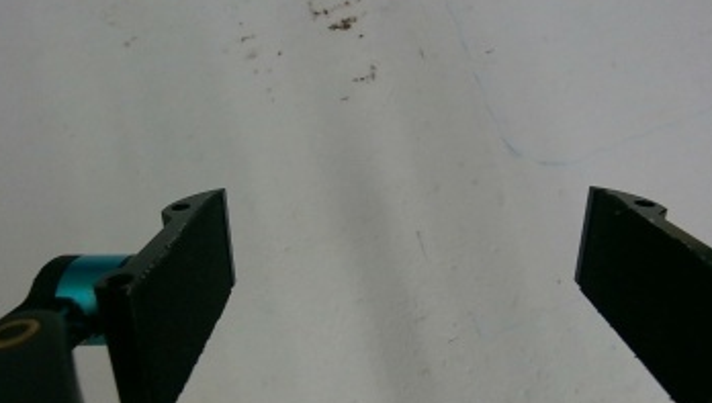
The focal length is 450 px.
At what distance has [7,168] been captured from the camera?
0.778 ft

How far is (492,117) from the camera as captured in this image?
0.252m

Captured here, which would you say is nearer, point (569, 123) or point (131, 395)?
point (131, 395)

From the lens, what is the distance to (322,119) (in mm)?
247

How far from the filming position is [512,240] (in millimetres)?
247

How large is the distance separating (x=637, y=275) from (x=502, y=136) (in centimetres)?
17.7

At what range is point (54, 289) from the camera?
0.072 m

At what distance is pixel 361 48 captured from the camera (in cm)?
25.1

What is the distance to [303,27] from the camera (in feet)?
0.822

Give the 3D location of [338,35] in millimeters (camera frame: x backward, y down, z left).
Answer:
(-251, -95, 10)

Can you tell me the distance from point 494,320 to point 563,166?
0.095 meters

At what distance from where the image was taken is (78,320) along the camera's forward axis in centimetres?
7.0

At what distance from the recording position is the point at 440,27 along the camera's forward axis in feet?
0.836

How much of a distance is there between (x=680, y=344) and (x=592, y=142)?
0.206m

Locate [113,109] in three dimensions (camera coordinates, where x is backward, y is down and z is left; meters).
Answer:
(-0.242, -0.051, 0.133)

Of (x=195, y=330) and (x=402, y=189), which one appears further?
(x=402, y=189)

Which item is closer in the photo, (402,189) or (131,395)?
(131,395)

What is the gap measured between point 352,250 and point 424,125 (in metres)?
0.080

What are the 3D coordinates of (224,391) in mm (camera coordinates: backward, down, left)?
(-233, 98, 68)

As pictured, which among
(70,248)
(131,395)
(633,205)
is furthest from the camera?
(70,248)

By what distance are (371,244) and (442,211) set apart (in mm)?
44

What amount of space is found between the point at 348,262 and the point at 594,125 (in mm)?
162

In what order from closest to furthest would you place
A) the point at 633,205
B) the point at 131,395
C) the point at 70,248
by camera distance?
the point at 131,395, the point at 633,205, the point at 70,248
